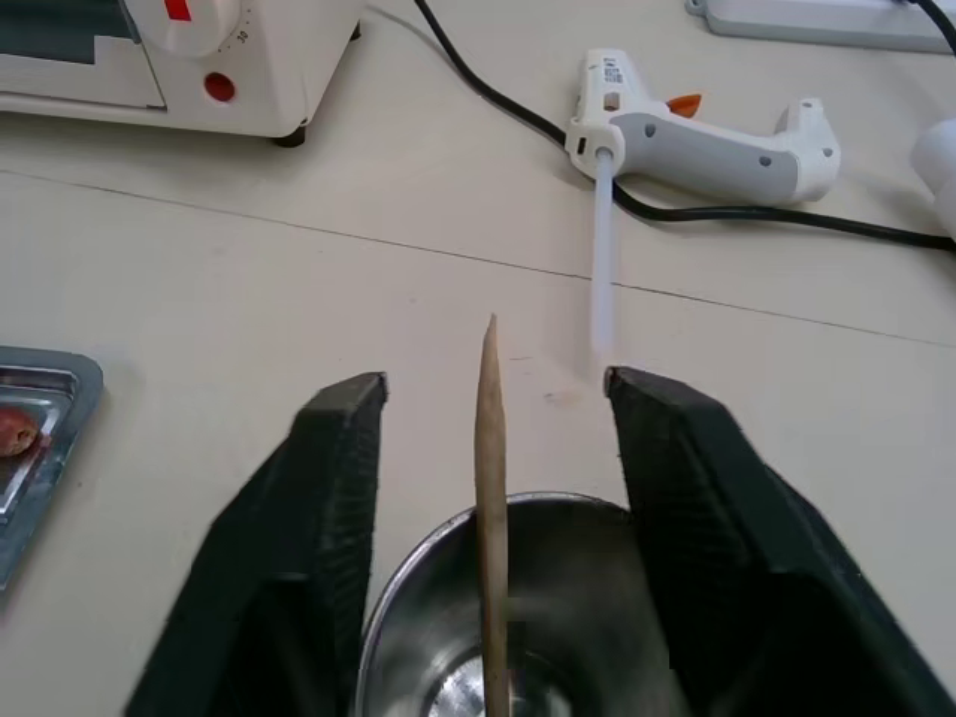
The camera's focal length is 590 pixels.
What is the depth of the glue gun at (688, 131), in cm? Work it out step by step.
Physical size ≈ 12.5 cm
Opposite edges: (579, 107), (838, 166)
Size in pixels = √((838 − 579)² + (166 − 107)²) = 266 px
Depth = focal length × physical size / size in pixels = 590 × 12.5 / 266 = 27.7 cm
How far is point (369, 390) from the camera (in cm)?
9.0
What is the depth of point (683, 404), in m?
0.077
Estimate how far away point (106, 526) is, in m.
0.176
